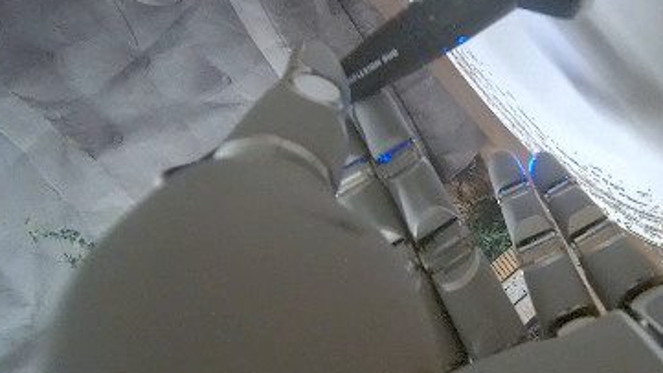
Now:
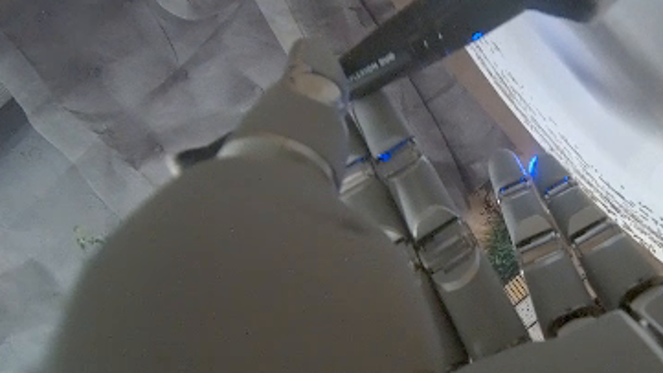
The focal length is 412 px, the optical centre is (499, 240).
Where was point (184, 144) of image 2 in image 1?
[146, 134]
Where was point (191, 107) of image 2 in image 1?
[154, 95]
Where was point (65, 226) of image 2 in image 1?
[15, 219]
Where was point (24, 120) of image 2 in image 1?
out of view
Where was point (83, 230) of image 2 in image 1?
[35, 222]
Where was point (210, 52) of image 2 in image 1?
[173, 39]
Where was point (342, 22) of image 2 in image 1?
[312, 11]
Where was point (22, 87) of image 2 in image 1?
out of view
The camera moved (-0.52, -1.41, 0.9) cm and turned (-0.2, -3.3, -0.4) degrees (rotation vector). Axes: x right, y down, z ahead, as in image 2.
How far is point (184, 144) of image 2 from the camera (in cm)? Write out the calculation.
Same point in image 1: (146, 134)
Lens distortion: small, but non-square pixels can throw off triangulation
Estimated depth ≈ 54.9 cm
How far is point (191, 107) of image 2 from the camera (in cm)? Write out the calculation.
Same point in image 1: (154, 95)
Lens distortion: small, but non-square pixels can throw off triangulation
Estimated depth ≈ 54.3 cm
